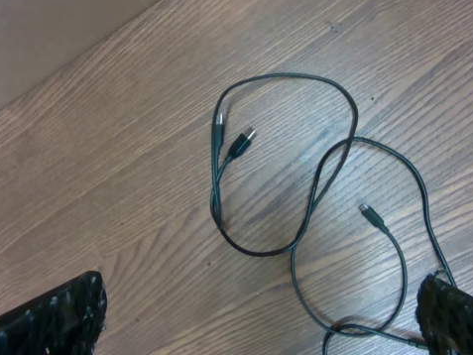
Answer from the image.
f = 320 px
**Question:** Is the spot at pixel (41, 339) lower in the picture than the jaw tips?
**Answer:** Yes.

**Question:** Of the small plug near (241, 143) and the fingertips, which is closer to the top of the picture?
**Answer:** The small plug near (241, 143).

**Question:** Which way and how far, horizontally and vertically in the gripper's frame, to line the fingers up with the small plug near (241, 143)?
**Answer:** Left: 1.1 inches, down: 2.3 inches.

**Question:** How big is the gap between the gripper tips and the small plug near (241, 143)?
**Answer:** 11.5 inches.

